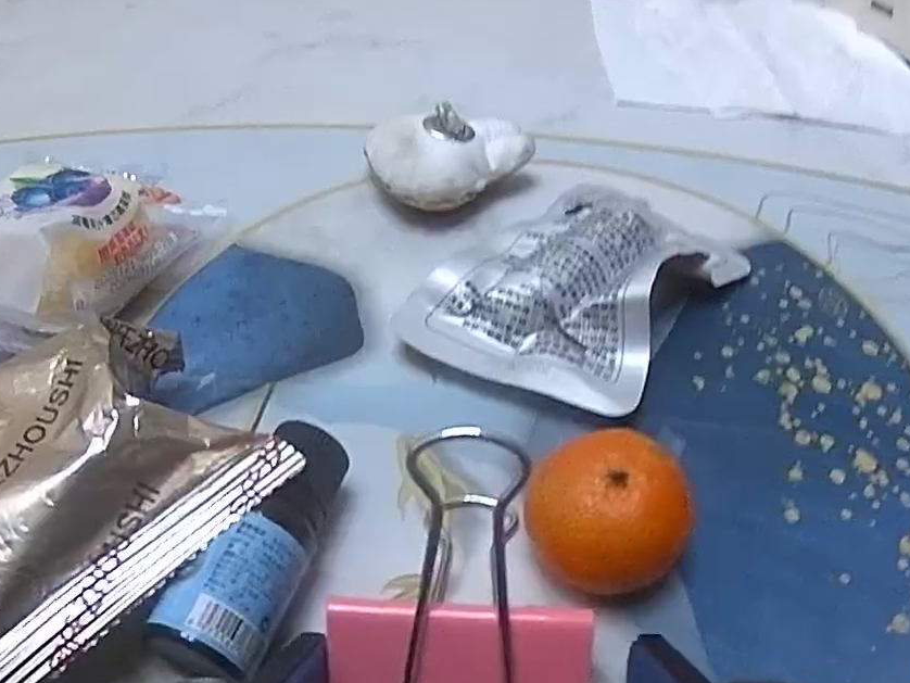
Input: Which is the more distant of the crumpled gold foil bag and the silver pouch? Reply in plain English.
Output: Ranking the crumpled gold foil bag and the silver pouch by depth, the farther comes out as the silver pouch.
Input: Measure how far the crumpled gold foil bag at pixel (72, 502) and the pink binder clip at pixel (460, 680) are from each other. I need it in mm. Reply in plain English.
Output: The Euclidean distance from the crumpled gold foil bag to the pink binder clip measures 87mm.
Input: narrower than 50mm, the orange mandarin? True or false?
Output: true
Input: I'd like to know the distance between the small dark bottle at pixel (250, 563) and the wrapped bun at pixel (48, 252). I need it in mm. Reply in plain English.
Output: The distance from the small dark bottle to the wrapped bun is 110mm.
